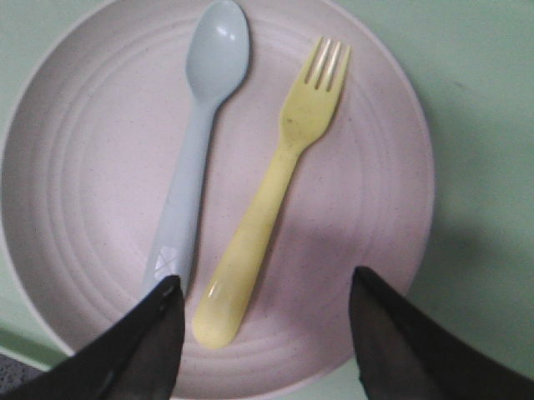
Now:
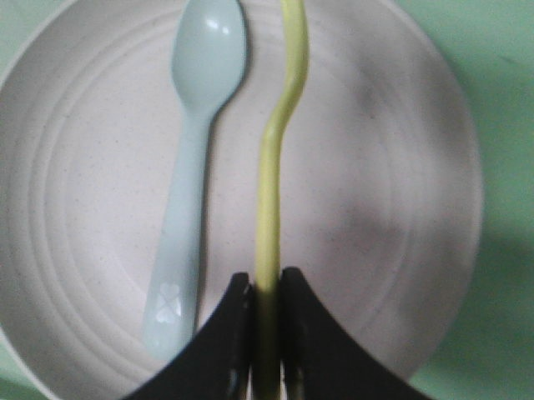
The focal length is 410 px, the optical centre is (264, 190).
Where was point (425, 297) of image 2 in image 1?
[386, 266]
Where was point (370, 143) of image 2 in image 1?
[348, 142]
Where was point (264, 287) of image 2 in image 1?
moved
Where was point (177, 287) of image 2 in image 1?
[175, 250]
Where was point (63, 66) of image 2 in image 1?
[92, 53]
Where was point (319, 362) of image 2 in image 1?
on the gripper
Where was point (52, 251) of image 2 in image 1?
[65, 212]
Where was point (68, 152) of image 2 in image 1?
[87, 128]
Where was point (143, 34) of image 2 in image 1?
[164, 35]
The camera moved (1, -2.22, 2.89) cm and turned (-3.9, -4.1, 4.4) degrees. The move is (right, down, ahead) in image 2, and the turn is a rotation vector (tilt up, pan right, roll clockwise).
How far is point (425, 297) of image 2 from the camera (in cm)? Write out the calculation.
In image 1: (386, 266)
Lens distortion: small
Corrected for the turn = (386, 266) rotated by (3.9, 4.1, -4.4) degrees = (422, 228)
Disparity in y = 228 - 297 = -69 px
Pixels from centre = 228 - 190 = 38 px
Depth = (focal length × move down - pixels from centre × move ahead) / disparity = (410 × (-2.22) - 38 × 2.89) / (-69) = (-910.2 - 109.82) / (-69) = -1020.02 / (-69) = 14.8 cm
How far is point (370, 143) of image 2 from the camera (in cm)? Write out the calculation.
In image 1: (348, 142)
Lens distortion: small
Corrected for the turn = (348, 142) rotated by (3.9, 4.1, -4.4) degrees = (375, 105)
Disparity in y = 105 - 143 = -38 px
Pixels from centre = 105 - 190 = -85 px
Depth = (focal length × move down - pixels from centre × move ahead) / disparity = (410 × (-2.22) - (-85) × 2.89) / (-38) = (-910.2 - (-245.65)) / (-38) = -664.55 / (-38) = 17.5 cm
